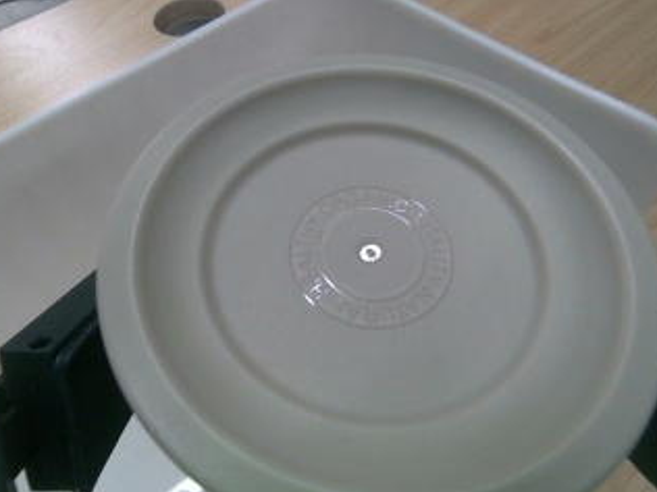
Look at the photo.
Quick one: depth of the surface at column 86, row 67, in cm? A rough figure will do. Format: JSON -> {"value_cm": 28}
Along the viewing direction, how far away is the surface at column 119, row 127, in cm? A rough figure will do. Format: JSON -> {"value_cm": 13}
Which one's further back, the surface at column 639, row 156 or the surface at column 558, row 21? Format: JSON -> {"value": "surface at column 558, row 21"}
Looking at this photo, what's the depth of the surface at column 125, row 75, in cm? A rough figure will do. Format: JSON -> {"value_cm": 13}
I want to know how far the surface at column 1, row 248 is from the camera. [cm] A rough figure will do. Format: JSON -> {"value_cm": 13}
